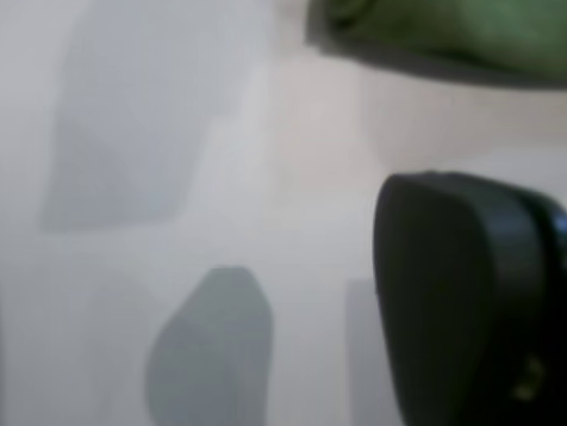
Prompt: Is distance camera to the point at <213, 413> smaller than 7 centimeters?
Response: Nope.

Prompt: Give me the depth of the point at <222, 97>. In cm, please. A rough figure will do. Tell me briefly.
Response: The camera is 17 centimeters from the point at <222, 97>.

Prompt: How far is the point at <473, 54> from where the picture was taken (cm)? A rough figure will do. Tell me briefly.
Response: Roughly 18 centimeters from the viewpoint.

